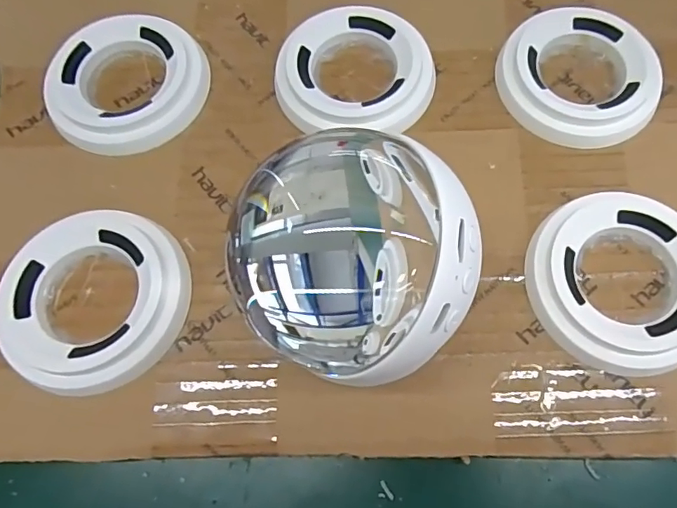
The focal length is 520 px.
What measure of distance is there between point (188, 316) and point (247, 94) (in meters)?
0.107

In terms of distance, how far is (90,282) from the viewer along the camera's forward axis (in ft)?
0.728

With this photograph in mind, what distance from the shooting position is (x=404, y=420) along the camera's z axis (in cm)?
19.0

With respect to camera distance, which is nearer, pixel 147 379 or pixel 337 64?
pixel 147 379

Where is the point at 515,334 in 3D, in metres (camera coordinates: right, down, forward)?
(0.069, 0.031, 0.197)

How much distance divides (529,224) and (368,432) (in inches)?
4.15

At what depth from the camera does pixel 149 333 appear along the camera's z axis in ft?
0.661

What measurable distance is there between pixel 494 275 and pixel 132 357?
14.1 centimetres

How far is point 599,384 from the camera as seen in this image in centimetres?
18.7

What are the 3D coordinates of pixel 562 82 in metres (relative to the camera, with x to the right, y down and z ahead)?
(0.105, -0.080, 0.233)

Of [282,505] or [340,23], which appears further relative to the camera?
[340,23]

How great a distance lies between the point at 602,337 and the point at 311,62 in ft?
0.562

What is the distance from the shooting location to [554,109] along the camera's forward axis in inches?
8.63

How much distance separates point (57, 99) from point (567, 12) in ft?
0.777

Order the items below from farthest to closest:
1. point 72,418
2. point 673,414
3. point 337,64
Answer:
point 337,64 > point 72,418 > point 673,414

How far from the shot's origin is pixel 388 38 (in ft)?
0.785

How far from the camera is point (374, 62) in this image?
24.5 cm

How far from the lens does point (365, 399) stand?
193 millimetres

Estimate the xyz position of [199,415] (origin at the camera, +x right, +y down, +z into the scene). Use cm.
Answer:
(-5.0, 5.9, 19.8)

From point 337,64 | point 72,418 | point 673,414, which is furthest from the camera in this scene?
point 337,64

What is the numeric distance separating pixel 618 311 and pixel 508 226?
0.054 m

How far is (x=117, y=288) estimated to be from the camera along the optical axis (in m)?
0.225

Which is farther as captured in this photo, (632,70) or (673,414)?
(632,70)
